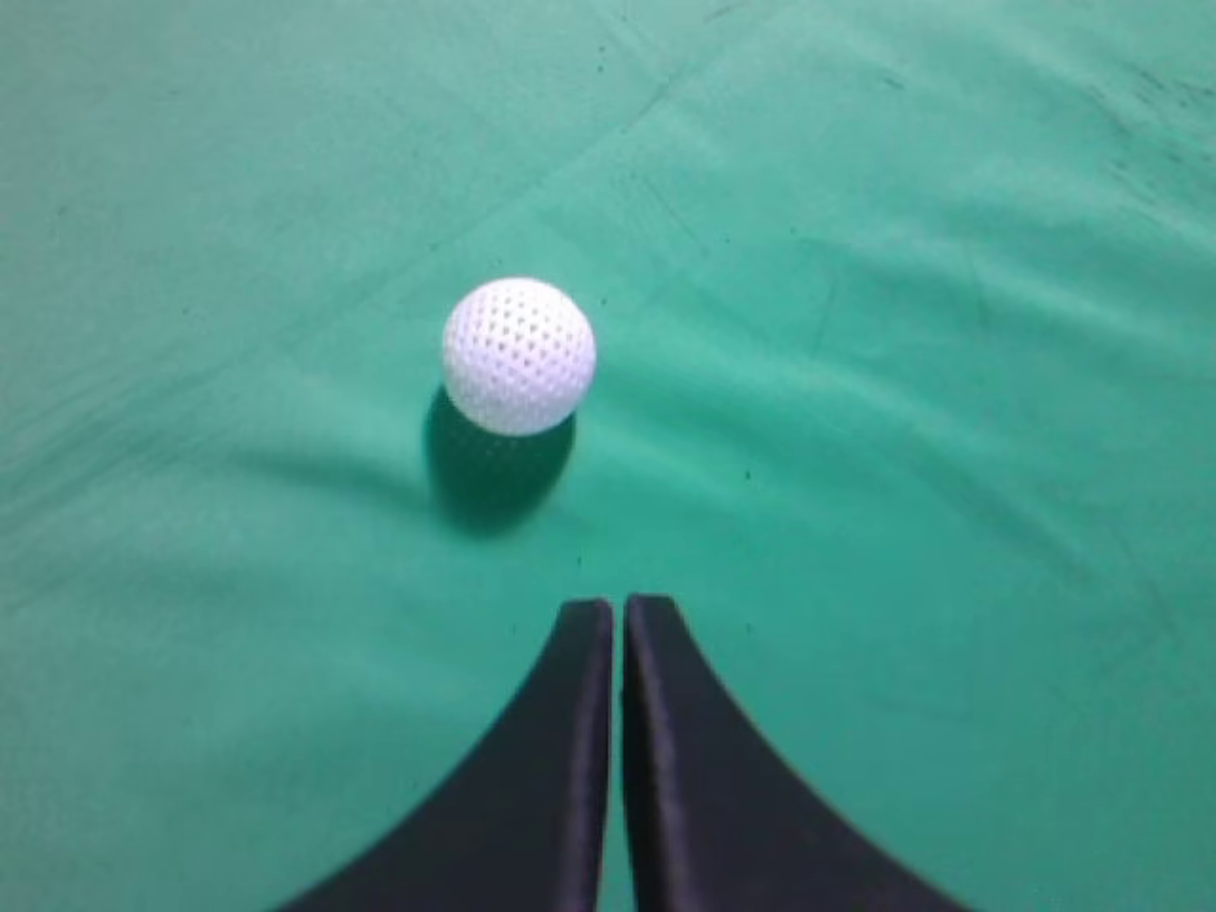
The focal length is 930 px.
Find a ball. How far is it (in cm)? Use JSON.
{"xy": [517, 337], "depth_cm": 22.2}
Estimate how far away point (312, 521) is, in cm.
25.0
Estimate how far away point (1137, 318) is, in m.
0.287
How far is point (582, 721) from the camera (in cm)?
8.7
